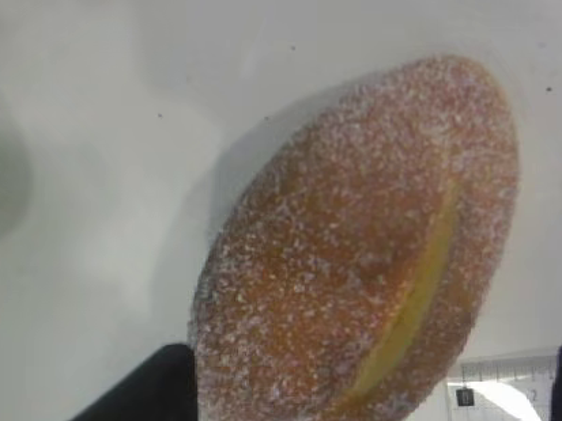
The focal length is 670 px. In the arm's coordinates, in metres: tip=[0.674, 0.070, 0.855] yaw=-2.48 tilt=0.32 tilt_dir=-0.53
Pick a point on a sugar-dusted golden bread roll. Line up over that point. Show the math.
Sugar-dusted golden bread roll: pixel (350, 269)
Where the gripper would land: (385, 353)
Offset right in the image ≈ -0.007 m
Offset up in the image ≈ 0.019 m
Image right, in the arm's axes = (cos(yaw), sin(yaw)) = (cos(-2.48), sin(-2.48)) = (-0.789, -0.614)
Image up, in the arm's axes = (-sin(yaw), cos(yaw)) = (0.614, -0.789)
Move = offset right × image right + offset up × image up = -0.007 × (-0.789, -0.614) + 0.019 × (0.614, -0.789) = (0.017, -0.011) m
New position = tip + move = (0.674, 0.070) + (0.017, -0.011) = (0.691, 0.059) m
Length of the move = √(0.017² + (-0.011)²) = 0.02025 m
Lined up before moving (within 0.02 m)? 0.02025 ≥ 0.02, so no
